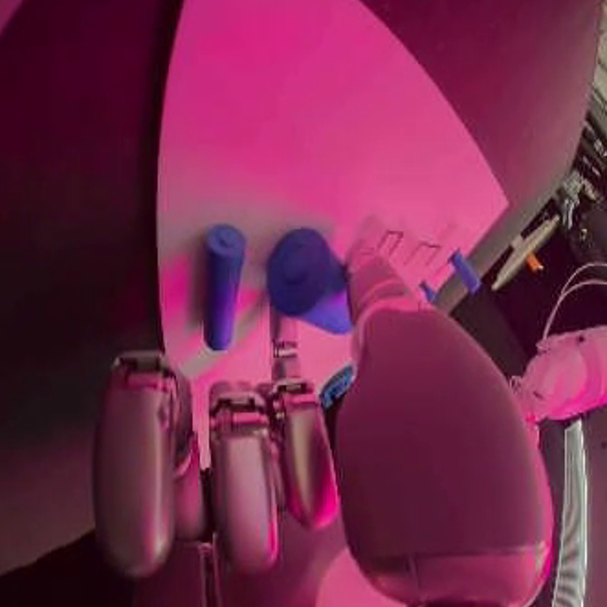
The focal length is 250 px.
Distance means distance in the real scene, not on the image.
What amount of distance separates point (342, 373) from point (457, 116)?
0.295 meters

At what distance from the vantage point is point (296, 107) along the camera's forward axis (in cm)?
7.6

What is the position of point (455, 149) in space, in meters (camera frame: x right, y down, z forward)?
(0.093, -0.084, 0.130)

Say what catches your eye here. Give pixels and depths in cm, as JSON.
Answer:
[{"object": "short blue cylindrical peg", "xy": [222, 285], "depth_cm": 9.0}]

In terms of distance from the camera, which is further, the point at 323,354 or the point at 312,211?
the point at 323,354

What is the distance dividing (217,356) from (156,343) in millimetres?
41

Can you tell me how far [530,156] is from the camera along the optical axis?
0.192 metres

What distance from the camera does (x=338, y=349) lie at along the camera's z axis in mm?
269

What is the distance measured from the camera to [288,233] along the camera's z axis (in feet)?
0.379

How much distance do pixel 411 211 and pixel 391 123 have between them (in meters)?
0.070

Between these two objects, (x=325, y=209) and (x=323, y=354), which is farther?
(x=323, y=354)

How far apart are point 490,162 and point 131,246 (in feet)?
0.804

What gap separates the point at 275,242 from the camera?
0.378ft

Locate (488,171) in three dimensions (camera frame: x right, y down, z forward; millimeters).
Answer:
(157, -101, 169)

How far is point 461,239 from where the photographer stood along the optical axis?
9.64 inches

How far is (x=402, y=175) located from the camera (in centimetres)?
12.5

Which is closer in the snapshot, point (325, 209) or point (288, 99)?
point (288, 99)

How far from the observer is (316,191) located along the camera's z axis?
0.107 metres
